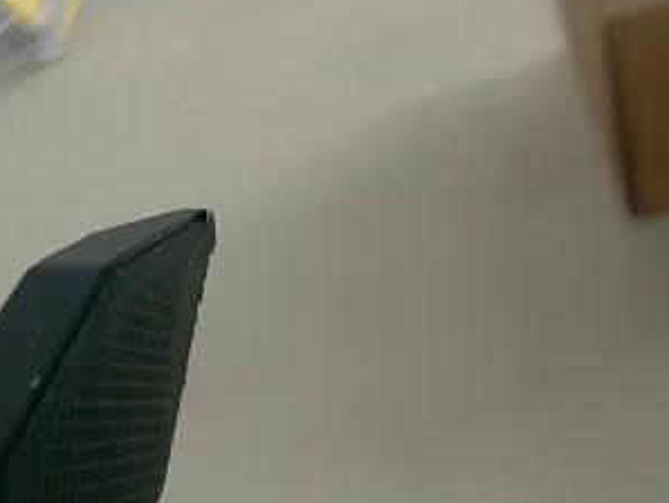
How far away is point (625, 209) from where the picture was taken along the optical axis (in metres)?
0.224

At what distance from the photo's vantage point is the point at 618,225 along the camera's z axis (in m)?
0.221

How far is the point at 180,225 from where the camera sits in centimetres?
9.9

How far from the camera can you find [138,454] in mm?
83

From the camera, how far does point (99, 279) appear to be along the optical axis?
3.01 inches

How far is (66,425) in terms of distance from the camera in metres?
0.068

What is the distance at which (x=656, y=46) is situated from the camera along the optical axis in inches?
7.14

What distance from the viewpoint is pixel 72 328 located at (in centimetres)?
7.1

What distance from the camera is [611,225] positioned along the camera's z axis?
0.222 metres
